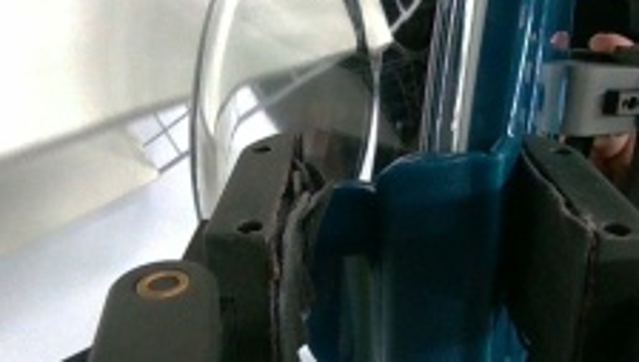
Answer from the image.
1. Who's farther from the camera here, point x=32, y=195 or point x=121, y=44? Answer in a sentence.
Measured from the camera, the farther of point x=32, y=195 and point x=121, y=44 is point x=121, y=44.
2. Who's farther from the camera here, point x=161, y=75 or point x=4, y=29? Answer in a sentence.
Measured from the camera, the farther of point x=161, y=75 and point x=4, y=29 is point x=161, y=75.
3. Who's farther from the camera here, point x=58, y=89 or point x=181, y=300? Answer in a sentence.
Measured from the camera, the farther of point x=58, y=89 and point x=181, y=300 is point x=58, y=89.
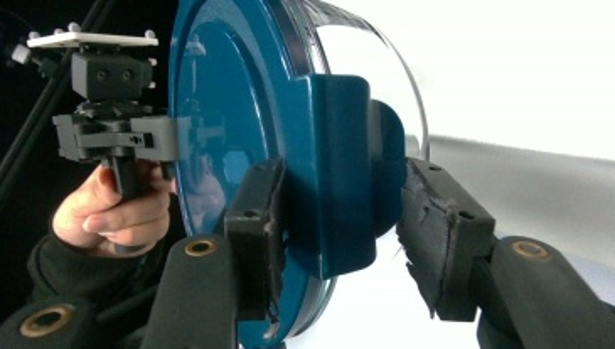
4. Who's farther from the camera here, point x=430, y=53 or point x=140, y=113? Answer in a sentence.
Measured from the camera, the farther of point x=430, y=53 and point x=140, y=113 is point x=430, y=53.
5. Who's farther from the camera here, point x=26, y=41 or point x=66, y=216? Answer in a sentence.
Measured from the camera, the farther of point x=26, y=41 and point x=66, y=216 is point x=26, y=41.
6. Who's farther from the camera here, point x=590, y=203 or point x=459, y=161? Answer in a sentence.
Measured from the camera, the farther of point x=590, y=203 and point x=459, y=161 is point x=459, y=161.
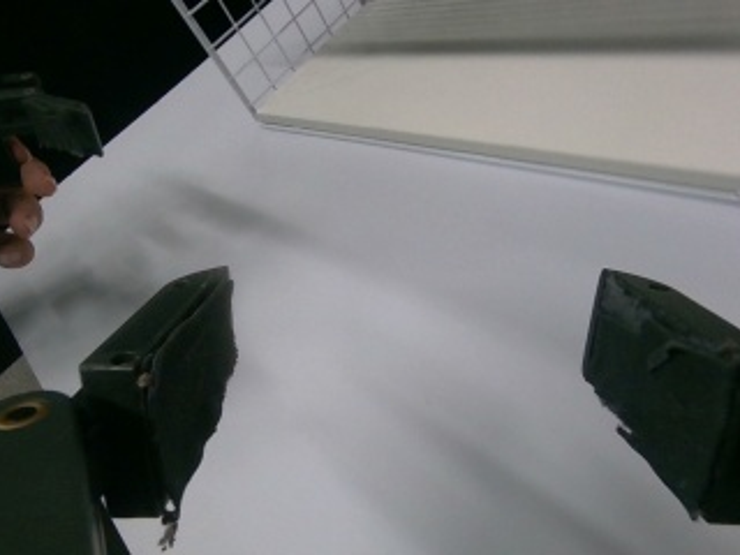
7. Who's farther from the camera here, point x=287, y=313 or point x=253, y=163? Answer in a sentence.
Measured from the camera, the farther of point x=287, y=313 and point x=253, y=163 is point x=253, y=163.
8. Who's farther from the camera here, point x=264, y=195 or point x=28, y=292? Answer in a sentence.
Measured from the camera, the farther of point x=264, y=195 and point x=28, y=292 is point x=28, y=292.
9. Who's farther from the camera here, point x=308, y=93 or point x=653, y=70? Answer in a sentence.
Measured from the camera, the farther of point x=308, y=93 and point x=653, y=70 is point x=308, y=93.
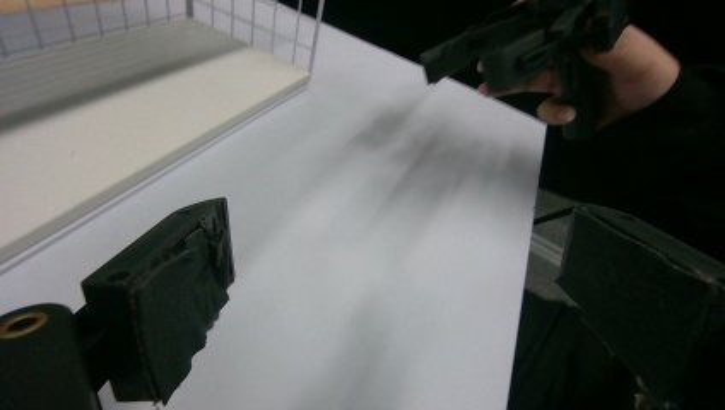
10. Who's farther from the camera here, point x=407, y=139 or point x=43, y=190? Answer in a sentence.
Measured from the camera, the farther of point x=407, y=139 and point x=43, y=190 is point x=407, y=139.
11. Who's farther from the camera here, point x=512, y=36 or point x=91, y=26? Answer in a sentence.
Measured from the camera, the farther of point x=512, y=36 and point x=91, y=26 is point x=91, y=26.
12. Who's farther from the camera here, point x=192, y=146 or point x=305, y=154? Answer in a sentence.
Measured from the camera, the farther of point x=192, y=146 and point x=305, y=154 is point x=305, y=154.
